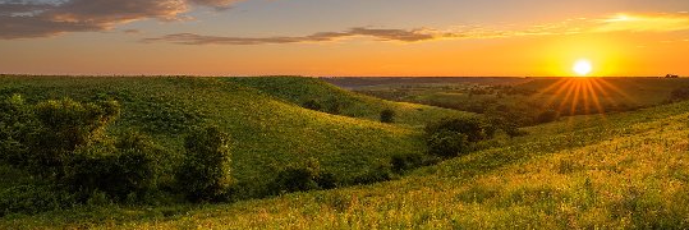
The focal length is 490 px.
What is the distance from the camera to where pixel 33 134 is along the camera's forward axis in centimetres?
4114

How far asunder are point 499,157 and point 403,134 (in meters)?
32.5

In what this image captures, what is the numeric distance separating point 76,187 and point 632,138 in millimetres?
40257

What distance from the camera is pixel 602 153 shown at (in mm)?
26863

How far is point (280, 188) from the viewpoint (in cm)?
4135

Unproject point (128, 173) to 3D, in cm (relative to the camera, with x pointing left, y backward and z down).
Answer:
(1573, -3603, 424)

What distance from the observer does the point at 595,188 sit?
12775mm

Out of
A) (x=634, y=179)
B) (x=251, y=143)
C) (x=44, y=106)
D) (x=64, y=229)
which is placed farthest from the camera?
(x=251, y=143)

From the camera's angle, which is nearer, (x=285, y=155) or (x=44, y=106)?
(x=44, y=106)

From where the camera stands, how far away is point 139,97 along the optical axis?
72.6m

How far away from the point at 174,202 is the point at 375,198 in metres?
22.1

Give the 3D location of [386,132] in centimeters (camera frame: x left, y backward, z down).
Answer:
(-625, -7230, 255)

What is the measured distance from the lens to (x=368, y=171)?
161 ft

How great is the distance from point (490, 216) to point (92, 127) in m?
37.9

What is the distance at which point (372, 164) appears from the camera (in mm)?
54010

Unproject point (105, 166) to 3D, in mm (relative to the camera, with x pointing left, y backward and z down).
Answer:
(17206, -35656, 3731)

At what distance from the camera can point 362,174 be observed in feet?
158

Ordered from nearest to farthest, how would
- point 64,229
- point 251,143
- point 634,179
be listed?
point 634,179 < point 64,229 < point 251,143

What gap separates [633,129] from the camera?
44195 mm

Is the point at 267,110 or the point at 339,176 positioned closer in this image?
the point at 339,176

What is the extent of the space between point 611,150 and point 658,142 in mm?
2599

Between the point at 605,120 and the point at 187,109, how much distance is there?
202ft

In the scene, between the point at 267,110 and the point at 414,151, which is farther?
the point at 267,110
